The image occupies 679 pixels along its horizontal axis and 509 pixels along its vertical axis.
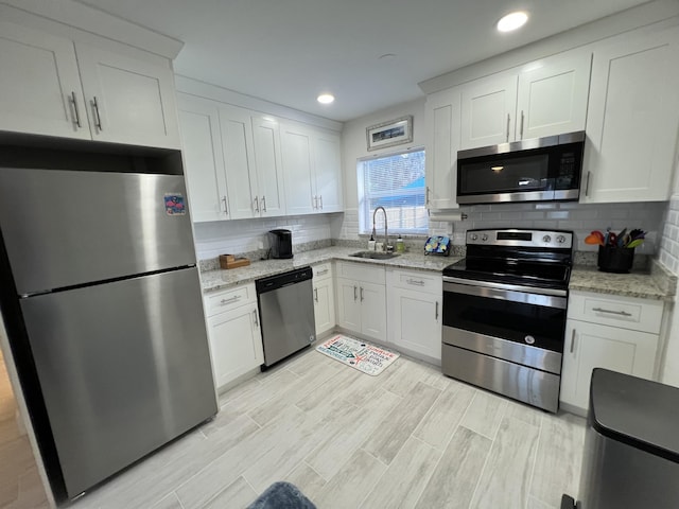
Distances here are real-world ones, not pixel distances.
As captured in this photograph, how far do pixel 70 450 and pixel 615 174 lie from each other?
3.52 m

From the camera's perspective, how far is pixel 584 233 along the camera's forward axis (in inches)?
85.1

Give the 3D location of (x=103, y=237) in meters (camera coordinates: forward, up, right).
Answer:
(1.46, 0.09, -1.23)

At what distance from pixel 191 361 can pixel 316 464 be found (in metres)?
1.02

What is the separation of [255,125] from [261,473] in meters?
2.71

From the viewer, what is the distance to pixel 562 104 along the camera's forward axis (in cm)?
189

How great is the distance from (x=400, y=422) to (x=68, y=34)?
2876 mm

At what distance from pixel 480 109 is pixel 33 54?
105 inches

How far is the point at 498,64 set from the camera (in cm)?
207

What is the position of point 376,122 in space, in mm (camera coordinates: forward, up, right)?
(3215, 1509, 418)

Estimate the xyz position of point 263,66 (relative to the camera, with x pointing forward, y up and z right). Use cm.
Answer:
(205, 138, -55)

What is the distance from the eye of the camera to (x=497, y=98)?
2115mm

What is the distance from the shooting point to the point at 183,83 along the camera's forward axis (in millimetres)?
2156

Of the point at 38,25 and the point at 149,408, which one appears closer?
the point at 38,25

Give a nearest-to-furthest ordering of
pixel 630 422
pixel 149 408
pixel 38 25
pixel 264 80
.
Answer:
pixel 630 422, pixel 38 25, pixel 149 408, pixel 264 80

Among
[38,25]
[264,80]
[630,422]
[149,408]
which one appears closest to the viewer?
[630,422]

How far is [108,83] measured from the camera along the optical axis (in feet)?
4.92

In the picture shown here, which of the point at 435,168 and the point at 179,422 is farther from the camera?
the point at 435,168

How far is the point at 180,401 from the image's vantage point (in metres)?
1.84

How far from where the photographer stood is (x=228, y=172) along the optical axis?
2508 millimetres

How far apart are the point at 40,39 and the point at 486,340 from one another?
10.2ft

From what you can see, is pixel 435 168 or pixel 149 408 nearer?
pixel 149 408

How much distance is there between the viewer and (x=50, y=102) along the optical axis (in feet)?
4.42
